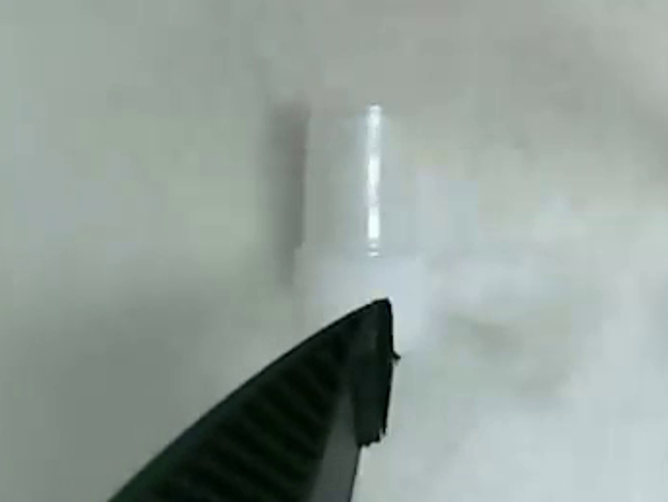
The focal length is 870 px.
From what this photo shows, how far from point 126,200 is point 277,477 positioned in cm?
8.5

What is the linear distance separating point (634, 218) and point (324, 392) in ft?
0.243

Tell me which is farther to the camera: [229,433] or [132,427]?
[132,427]

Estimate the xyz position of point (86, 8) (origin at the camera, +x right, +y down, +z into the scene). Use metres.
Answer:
(-0.045, -0.045, 0.170)

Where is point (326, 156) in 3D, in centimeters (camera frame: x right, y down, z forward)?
(-0.1, -1.8, 16.6)

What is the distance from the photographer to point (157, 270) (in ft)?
0.570

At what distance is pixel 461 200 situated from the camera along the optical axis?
6.45 inches

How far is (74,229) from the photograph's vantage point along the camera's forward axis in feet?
0.575

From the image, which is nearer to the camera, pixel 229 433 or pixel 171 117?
pixel 229 433

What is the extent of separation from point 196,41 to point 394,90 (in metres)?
0.038

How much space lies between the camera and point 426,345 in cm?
17.0

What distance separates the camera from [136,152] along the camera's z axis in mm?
171

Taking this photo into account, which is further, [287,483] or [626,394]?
[626,394]

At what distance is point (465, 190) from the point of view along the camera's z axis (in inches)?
6.44

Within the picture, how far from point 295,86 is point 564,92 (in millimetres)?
50

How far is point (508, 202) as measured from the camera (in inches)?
6.40

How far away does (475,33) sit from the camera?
158 millimetres

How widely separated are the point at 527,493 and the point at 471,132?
71 mm

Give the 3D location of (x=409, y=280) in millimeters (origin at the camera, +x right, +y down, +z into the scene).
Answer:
(14, 6, 168)

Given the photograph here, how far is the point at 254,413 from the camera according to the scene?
11.2 cm
